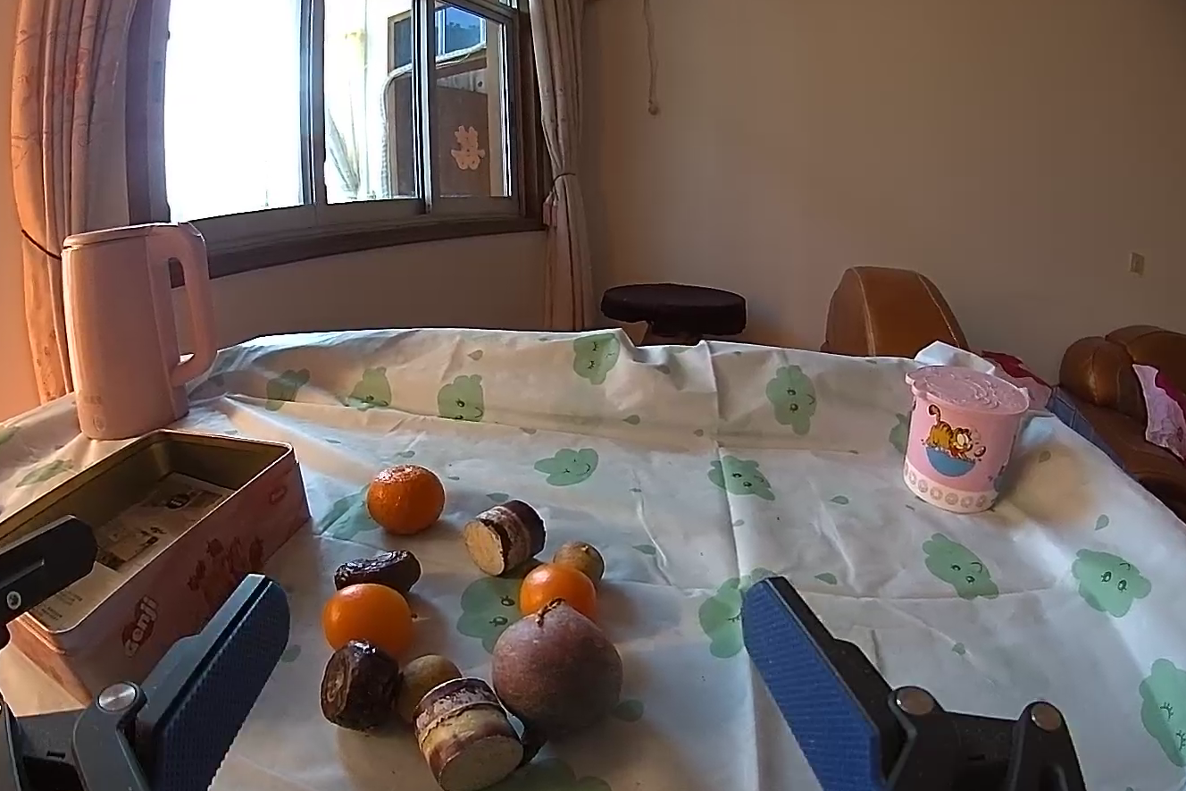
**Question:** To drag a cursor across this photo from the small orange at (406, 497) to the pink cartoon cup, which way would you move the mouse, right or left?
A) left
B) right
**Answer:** B

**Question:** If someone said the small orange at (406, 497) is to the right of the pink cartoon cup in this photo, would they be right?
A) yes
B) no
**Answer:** B

